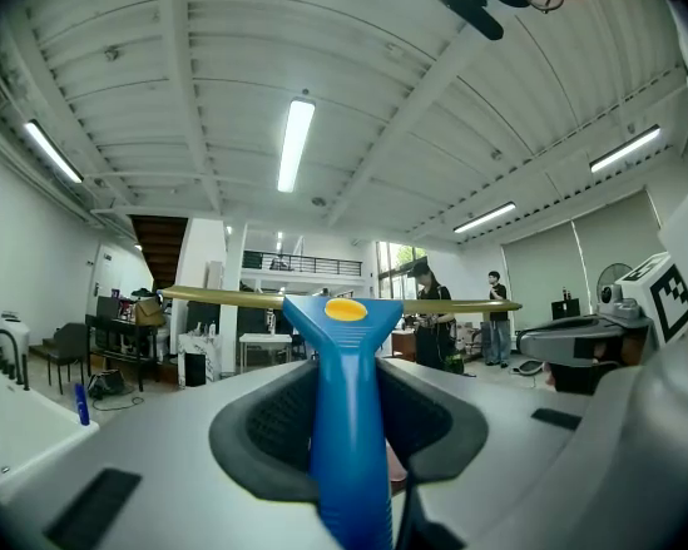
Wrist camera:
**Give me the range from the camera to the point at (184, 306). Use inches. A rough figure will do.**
roughly 113 in

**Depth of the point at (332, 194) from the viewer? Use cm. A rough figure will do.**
roughly 299 cm

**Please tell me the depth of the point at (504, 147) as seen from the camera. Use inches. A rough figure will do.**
roughly 68 in

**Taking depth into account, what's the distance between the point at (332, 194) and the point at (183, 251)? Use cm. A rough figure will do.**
roughly 285 cm

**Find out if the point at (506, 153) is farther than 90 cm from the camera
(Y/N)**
Y

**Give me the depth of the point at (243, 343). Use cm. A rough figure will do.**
roughly 279 cm

